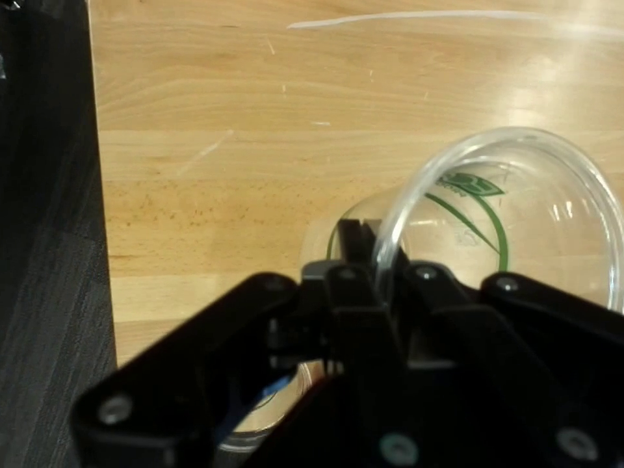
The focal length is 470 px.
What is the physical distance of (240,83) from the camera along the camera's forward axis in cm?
40.5

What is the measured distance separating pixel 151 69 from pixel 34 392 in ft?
4.21

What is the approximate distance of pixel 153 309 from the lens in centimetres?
43.3

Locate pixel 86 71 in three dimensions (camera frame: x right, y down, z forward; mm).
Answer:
(-568, -408, 1167)

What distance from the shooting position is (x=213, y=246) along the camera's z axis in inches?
16.99

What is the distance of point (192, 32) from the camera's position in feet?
1.27

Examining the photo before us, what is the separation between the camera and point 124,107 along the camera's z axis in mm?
390

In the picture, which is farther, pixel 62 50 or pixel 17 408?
pixel 17 408

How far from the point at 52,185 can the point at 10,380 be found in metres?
0.57

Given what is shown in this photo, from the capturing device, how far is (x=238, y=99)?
1.338 ft

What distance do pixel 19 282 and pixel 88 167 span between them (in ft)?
1.20

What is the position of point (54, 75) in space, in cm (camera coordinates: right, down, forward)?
(-64.3, -39.5, 115.4)

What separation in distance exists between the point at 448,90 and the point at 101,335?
1.21 meters

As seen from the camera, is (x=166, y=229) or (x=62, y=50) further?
(x=62, y=50)

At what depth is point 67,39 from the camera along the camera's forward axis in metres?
1.15

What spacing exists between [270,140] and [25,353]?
122.8 cm

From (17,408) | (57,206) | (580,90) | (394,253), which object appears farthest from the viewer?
(17,408)

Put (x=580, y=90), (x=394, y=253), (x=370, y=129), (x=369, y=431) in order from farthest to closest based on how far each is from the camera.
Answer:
(x=580, y=90) → (x=370, y=129) → (x=394, y=253) → (x=369, y=431)

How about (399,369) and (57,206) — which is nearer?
(399,369)

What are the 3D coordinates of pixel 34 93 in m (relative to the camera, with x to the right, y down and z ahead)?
(-0.694, -0.352, 1.153)

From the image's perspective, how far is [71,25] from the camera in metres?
1.14

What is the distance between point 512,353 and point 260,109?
1.169 ft

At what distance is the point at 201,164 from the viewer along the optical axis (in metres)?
0.41
